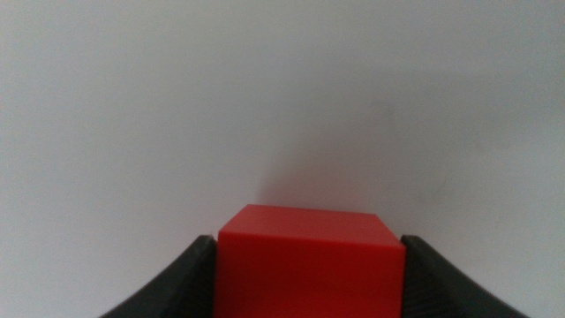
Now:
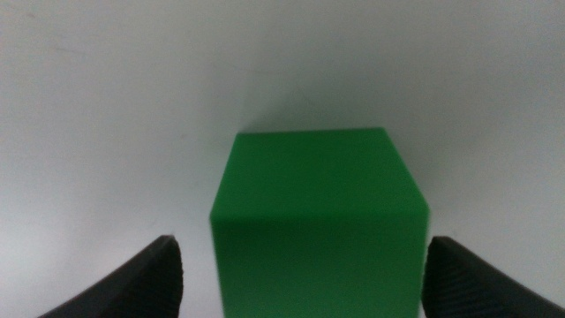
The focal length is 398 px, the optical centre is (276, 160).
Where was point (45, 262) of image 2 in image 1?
out of view
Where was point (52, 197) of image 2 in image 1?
out of view
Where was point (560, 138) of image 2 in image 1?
out of view
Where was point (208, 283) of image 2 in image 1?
out of view
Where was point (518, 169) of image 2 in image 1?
out of view
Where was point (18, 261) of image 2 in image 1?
out of view
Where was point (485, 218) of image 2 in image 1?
out of view
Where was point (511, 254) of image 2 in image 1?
out of view
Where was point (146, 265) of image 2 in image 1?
on the gripper
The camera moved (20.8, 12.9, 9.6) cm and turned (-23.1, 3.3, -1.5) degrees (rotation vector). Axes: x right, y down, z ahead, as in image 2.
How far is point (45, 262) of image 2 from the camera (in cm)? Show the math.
Match in image 1: out of view, so can't triangulate
Depth by eye ≈ 16.2 cm
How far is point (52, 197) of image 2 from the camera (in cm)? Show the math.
Match in image 1: out of view, so can't triangulate
Depth by eye ≈ 15.0 cm
